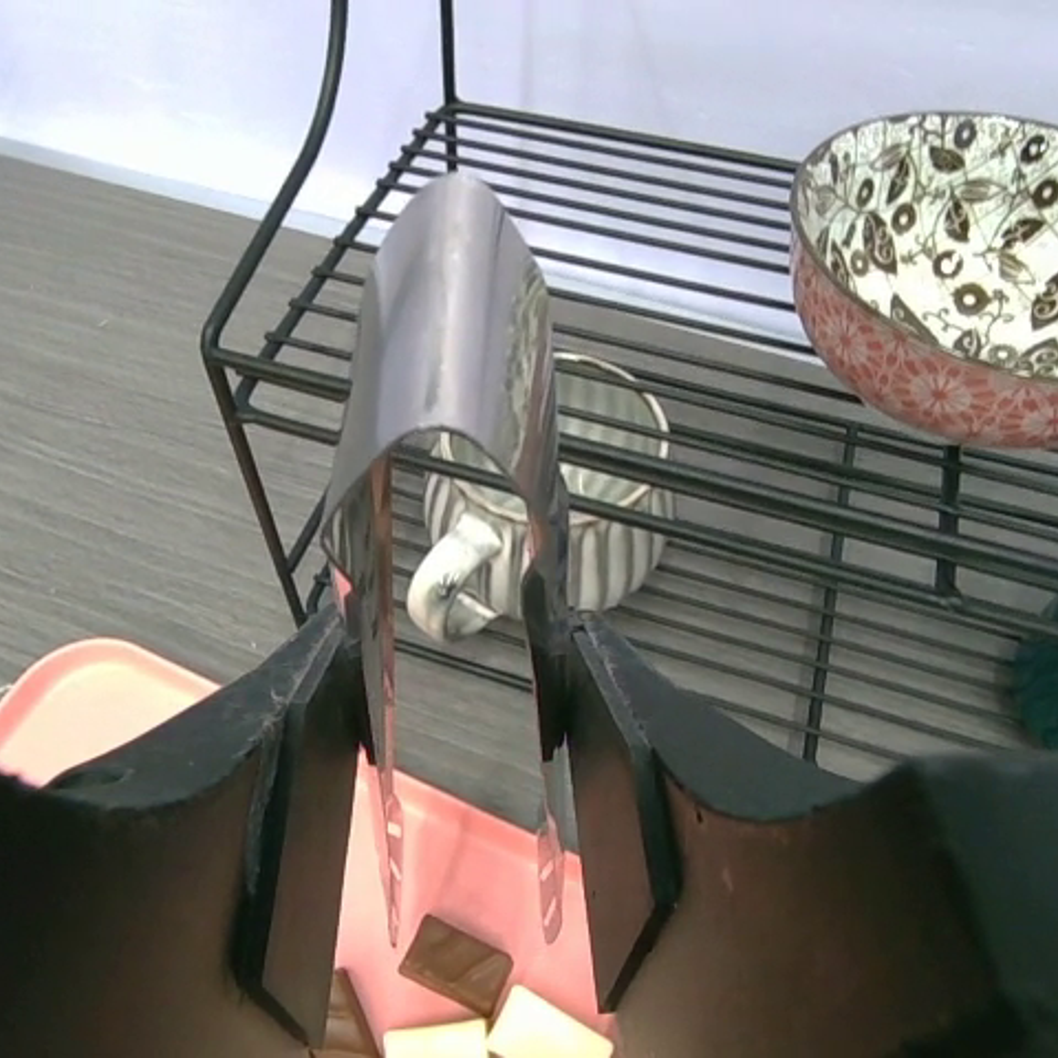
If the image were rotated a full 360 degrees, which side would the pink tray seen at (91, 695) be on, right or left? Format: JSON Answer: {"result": "left"}
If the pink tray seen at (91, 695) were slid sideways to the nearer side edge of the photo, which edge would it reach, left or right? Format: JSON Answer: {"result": "left"}
